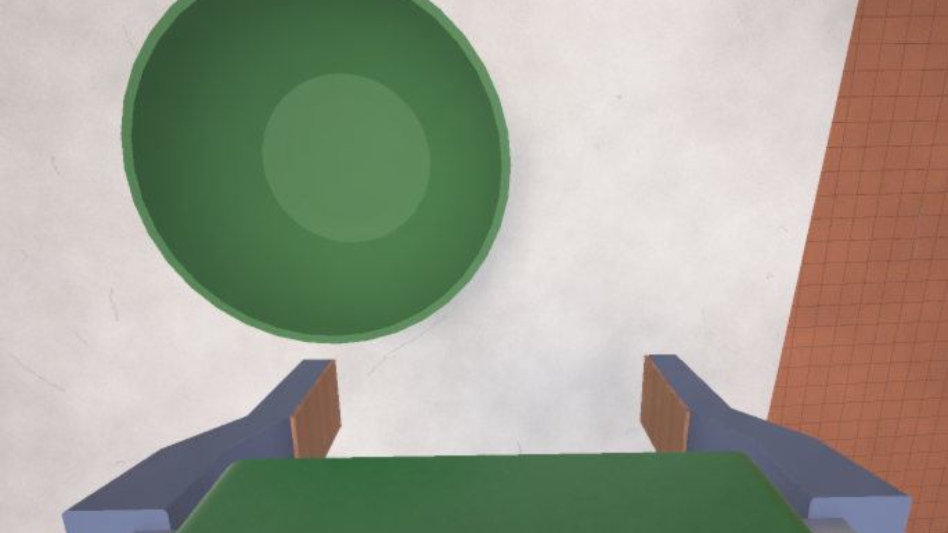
So if I just push forward from here, do I pass within 2.6 cm of pixel column 384, row 270? (Y/N) Answer: N
Forward distance along the gripper's pointing direction, fingertips to the bowl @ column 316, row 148, in centimetres? Answer: approximately 8.1 cm
Sideways distance, fingertips to the bowl, in centimetres? Answer: left: 6.7 cm
Robot: what's my move to pixel column 36, row 10 in my own frame, on all axes, in centimetres? Answer: left: 16.2 cm / up: 11.1 cm / forward: 8.0 cm
in gripper frame, up/down to the bowl, in centimetres? Answer: up: 6.3 cm
